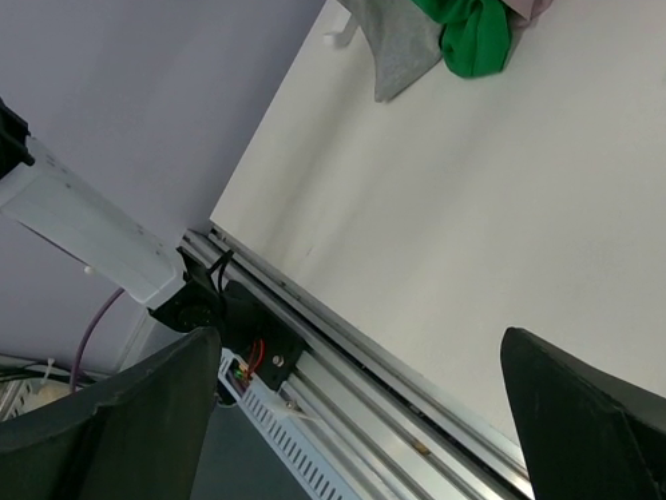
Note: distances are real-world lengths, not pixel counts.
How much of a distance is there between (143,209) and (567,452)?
857 millimetres

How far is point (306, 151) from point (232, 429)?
386 millimetres

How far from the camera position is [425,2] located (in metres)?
0.549

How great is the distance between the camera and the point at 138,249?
1.715ft

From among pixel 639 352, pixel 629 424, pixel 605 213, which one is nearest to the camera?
pixel 629 424

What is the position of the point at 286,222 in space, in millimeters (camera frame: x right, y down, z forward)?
(-62, -37, 724)

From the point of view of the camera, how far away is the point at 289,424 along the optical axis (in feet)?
1.916

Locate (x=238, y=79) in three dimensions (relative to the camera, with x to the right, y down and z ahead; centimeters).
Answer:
(-15.5, -28.1, 88.2)

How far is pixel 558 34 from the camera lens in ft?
1.673

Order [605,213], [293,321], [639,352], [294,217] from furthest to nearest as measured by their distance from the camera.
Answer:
[294,217] → [293,321] → [605,213] → [639,352]

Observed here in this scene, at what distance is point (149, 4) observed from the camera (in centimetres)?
77.1

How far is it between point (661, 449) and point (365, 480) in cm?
46.3

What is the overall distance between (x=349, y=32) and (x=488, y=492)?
25.04 inches

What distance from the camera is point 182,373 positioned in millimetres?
117

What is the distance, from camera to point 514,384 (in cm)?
13.2

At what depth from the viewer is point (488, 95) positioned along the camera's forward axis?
0.545 meters

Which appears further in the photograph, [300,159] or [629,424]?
[300,159]

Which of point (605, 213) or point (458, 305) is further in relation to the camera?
point (458, 305)

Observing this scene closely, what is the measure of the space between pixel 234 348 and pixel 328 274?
0.492 ft

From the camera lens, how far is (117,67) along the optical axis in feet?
2.552

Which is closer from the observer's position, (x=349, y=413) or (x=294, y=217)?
(x=349, y=413)

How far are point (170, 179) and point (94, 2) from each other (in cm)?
27.1

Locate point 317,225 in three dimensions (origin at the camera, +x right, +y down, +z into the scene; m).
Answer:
(-0.019, -0.031, 0.675)
